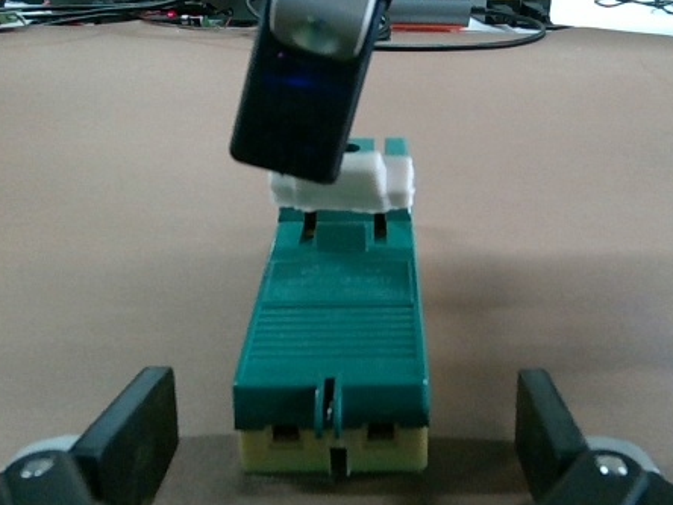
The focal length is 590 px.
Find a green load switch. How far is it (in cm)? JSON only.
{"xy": [334, 337], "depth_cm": 14.3}
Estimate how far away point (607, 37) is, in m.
0.615
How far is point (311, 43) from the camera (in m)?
0.130
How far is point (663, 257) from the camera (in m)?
0.232
